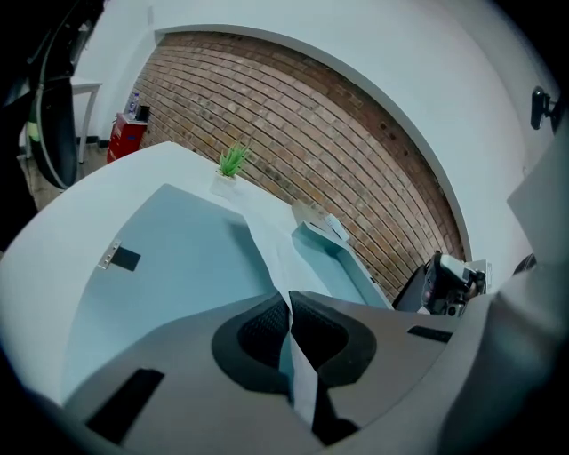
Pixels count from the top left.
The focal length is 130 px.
<question>is the point at (372, 172) nearer to camera compared to the point at (220, 274)
(Y/N)</question>
<answer>N</answer>
<question>need distance the point at (236, 248) to the point at (372, 172)
Use centimeters.</question>
<answer>72.8</answer>
<question>What distance is the point at (217, 264) from the camera at in centimeters?</question>
<answer>15.2</answer>
<question>Compute the depth of the point at (337, 279) in camera coordinates. Use centimeters.</question>
<answer>30.4</answer>
